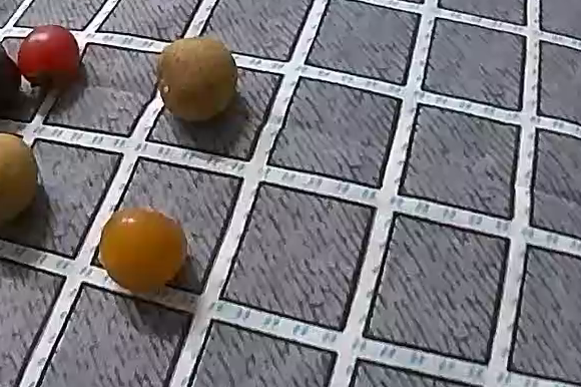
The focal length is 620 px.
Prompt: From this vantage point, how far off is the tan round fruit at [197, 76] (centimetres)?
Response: It's roughly 18 centimetres from the lens.

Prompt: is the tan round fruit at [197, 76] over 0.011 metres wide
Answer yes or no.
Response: Yes.

